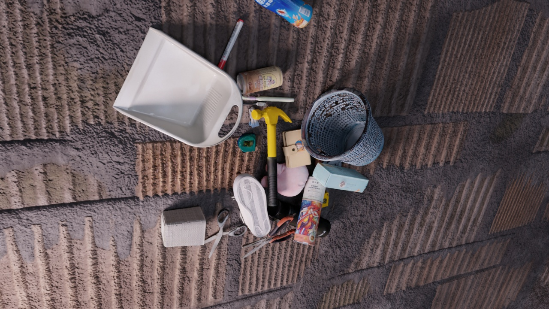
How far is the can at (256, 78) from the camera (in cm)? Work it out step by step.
Edges: (237, 85), (282, 74)
True size across the view: about 12.5 cm
Size in the image = sqrt((282 - 237)^2 + (85 - 74)^2) = 46 px
Focal length: about 390 px
Depth = focal length * true size / size in the image = 390 * 12.5 / 46 = 106.0 cm
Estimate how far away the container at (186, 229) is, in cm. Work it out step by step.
Edges: (160, 226), (206, 226)
True size across the view: about 13.1 cm
Size in the image = 206 - 160 = 46 px
Depth = focal length * true size / size in the image = 390 * 13.1 / 46 = 111.1 cm
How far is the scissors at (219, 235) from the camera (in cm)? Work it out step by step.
Edges: (208, 256), (247, 228)
True size across the view: about 15.2 cm
Size in the image = sqrt((247 - 208)^2 + (256 - 228)^2) = 48 px
Depth = focal length * true size / size in the image = 390 * 15.2 / 48 = 123.5 cm
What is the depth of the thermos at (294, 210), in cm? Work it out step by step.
Edges: (267, 206), (330, 231)
True size across the view: about 22.9 cm
Size in the image = sqrt((330 - 267)^2 + (231 - 206)^2) = 68 px
Depth = focal length * true size / size in the image = 390 * 22.9 / 68 = 131.3 cm
